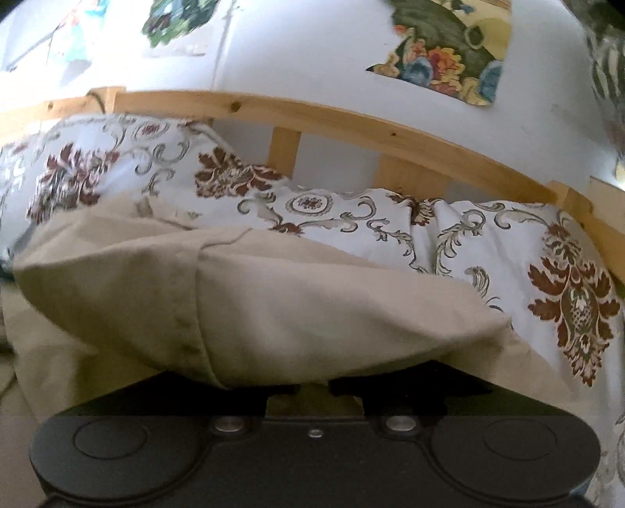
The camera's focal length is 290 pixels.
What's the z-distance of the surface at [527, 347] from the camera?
7.4in

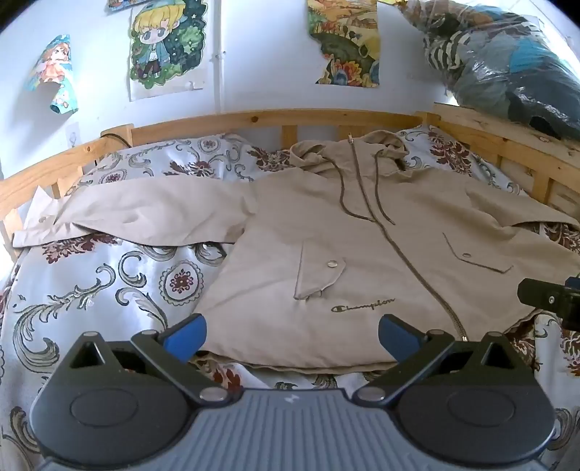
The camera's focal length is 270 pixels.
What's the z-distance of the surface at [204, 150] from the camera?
25.4in

